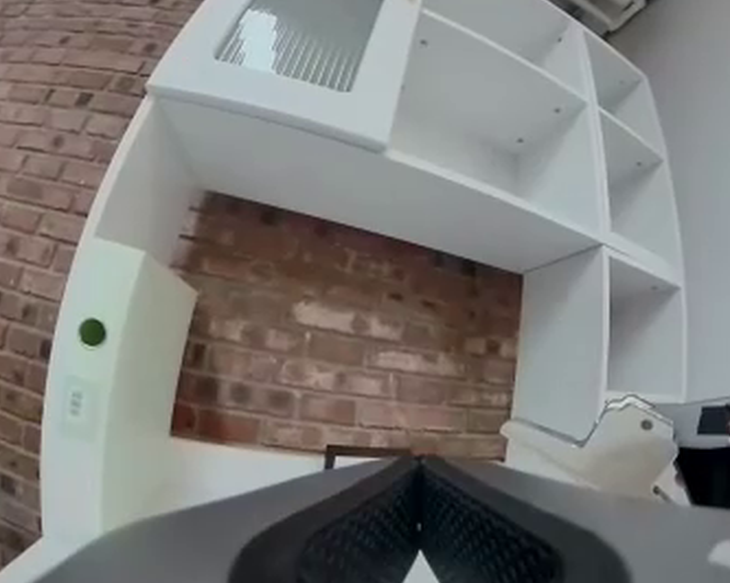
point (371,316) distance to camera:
68.0 centimetres
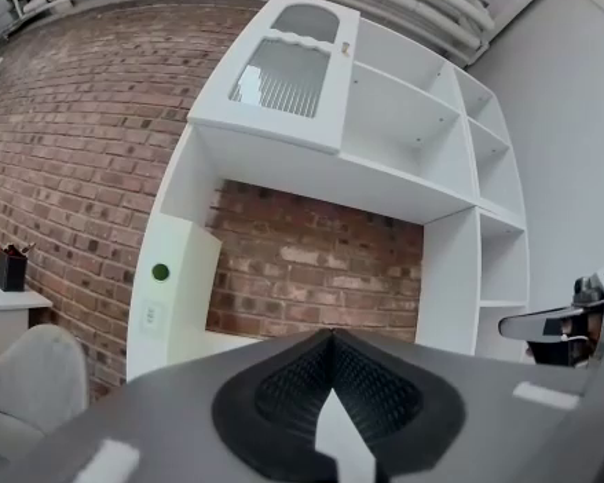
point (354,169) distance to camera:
41.7 centimetres
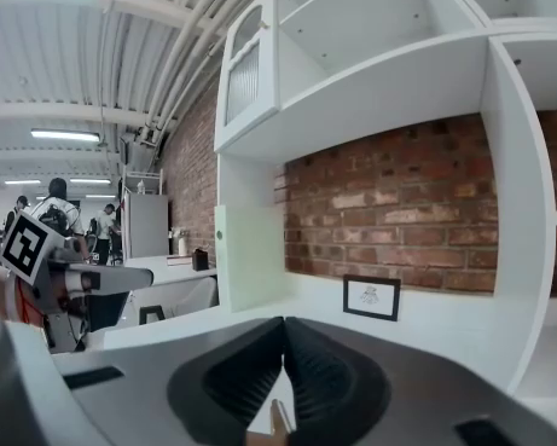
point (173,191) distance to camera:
223.9 centimetres
